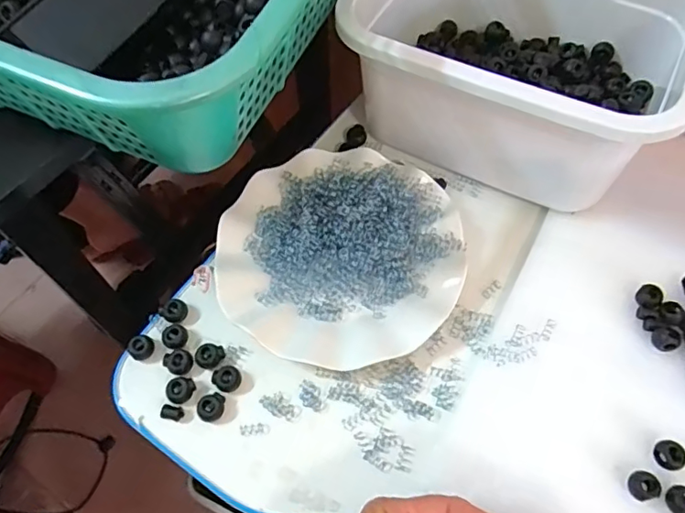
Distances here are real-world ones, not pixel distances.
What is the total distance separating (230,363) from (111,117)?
181mm

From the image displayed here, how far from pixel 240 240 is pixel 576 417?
0.881ft

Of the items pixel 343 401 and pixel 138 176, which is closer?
pixel 343 401

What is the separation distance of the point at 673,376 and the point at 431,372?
0.542 ft

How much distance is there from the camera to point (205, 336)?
0.387 meters

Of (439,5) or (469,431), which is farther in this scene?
(439,5)

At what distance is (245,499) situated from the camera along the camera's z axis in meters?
0.335

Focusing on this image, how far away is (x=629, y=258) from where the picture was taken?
16.06 inches

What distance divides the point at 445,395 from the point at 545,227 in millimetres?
164

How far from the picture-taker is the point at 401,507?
28.4 centimetres

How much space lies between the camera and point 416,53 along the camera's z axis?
35.0 cm

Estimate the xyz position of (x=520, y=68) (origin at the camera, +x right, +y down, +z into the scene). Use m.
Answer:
(0.146, -0.154, 0.429)

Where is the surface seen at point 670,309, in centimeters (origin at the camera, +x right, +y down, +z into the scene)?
(23.5, 3.8, 37.5)

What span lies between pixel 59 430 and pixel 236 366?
2.609 ft

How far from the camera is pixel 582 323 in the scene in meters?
0.379

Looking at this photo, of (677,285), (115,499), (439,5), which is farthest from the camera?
(115,499)

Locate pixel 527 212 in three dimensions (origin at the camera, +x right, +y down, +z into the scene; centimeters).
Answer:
(15.5, -3.7, 43.9)

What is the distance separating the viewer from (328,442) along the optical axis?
34.9 centimetres

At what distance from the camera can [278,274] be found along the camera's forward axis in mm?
399

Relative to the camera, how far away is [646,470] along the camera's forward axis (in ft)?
1.083

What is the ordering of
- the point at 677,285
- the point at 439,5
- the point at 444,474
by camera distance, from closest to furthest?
1. the point at 444,474
2. the point at 677,285
3. the point at 439,5

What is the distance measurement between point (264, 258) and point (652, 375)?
287 mm

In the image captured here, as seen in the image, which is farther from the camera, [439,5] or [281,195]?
[439,5]
